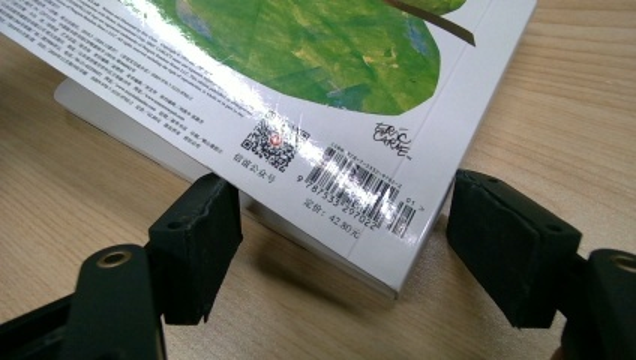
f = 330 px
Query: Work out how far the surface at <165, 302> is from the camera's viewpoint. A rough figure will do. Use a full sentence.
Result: The surface at <165, 302> is at a depth of 7 centimeters.
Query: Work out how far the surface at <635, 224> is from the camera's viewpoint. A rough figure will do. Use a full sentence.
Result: The surface at <635, 224> is at a depth of 10 centimeters.
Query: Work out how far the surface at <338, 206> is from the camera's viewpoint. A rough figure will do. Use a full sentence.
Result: The surface at <338, 206> is at a depth of 8 centimeters.
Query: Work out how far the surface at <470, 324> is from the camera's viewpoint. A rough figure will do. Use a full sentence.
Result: The surface at <470, 324> is at a depth of 9 centimeters.
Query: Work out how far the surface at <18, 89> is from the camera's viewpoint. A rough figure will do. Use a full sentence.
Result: The surface at <18, 89> is at a depth of 18 centimeters.
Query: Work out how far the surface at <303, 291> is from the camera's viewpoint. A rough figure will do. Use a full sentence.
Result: The surface at <303, 291> is at a depth of 10 centimeters.
